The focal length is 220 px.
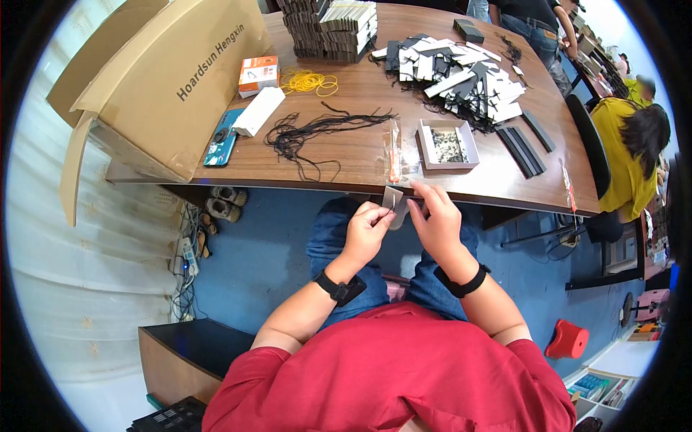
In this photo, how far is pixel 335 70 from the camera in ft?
1.591

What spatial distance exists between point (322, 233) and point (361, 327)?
29.0cm

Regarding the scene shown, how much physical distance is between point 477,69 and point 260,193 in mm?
1208

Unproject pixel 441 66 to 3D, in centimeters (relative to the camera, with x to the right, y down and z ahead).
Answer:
(22.6, -33.4, 40.8)

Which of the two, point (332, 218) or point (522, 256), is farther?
point (522, 256)

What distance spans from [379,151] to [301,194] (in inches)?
34.43

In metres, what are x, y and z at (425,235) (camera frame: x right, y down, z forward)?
(0.124, 0.041, 0.331)

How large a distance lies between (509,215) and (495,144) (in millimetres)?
837

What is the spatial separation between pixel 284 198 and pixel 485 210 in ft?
3.663

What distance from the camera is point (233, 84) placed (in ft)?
1.519

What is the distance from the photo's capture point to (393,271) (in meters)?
1.005

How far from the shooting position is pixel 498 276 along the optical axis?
101.0 cm

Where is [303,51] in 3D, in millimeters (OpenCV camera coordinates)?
(-117, -435, 494)

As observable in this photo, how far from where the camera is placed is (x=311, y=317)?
34.9 centimetres

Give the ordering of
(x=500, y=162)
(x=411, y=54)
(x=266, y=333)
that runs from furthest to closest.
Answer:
1. (x=411, y=54)
2. (x=500, y=162)
3. (x=266, y=333)

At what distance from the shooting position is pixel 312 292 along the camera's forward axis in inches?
14.15

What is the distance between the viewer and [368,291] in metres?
0.493

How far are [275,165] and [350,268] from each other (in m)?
0.236

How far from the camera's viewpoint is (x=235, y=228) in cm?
117.2

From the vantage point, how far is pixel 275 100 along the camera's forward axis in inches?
17.56

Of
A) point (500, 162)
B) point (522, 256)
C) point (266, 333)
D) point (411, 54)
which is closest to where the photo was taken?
point (266, 333)

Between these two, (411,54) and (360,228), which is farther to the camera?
(411,54)

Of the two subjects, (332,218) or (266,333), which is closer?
(266,333)
